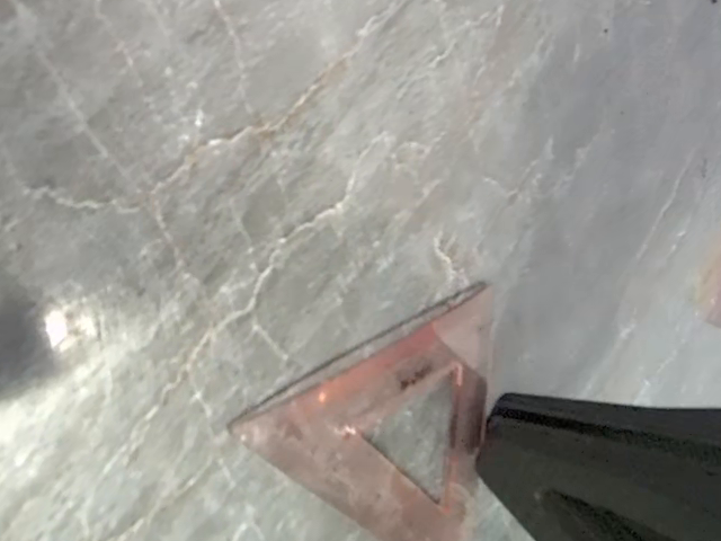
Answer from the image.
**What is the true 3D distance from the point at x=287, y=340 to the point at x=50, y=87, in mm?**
70 millimetres.

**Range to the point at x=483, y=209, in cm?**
19.4 centimetres.

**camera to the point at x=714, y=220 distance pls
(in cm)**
33.4 centimetres.

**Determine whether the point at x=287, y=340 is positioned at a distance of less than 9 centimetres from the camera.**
No.

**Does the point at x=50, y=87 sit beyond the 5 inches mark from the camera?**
No.

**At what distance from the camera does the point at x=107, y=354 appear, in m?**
0.112 metres.

